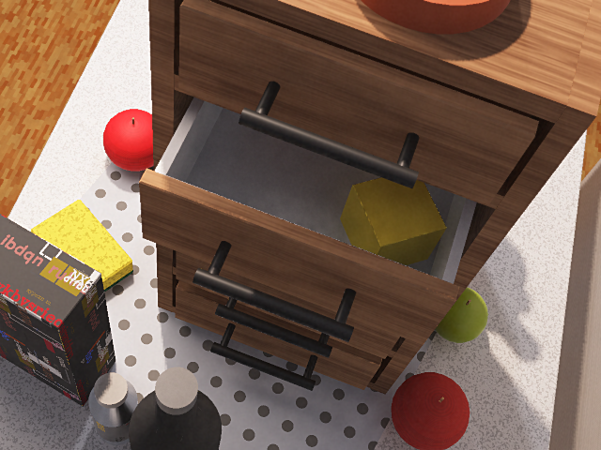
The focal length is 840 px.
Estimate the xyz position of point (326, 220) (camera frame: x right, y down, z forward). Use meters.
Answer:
(0.020, -0.003, 0.646)

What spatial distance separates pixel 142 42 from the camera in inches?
43.79

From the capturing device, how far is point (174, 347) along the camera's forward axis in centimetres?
92.0

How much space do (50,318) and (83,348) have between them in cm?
9.5

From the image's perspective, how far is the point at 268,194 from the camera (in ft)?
2.131

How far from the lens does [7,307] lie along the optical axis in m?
0.710

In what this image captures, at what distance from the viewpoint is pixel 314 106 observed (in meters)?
0.527

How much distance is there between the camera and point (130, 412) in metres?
0.794

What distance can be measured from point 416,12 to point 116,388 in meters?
0.464

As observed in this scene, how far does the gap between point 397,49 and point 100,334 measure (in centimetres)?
45.2

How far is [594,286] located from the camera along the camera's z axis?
1303mm

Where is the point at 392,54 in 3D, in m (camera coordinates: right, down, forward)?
(0.053, -0.098, 0.483)

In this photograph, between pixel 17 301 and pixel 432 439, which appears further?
pixel 432 439

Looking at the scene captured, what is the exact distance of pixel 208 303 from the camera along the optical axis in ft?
2.791

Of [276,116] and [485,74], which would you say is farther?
[276,116]

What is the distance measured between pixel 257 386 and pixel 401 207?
0.384m

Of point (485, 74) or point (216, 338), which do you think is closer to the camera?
point (485, 74)
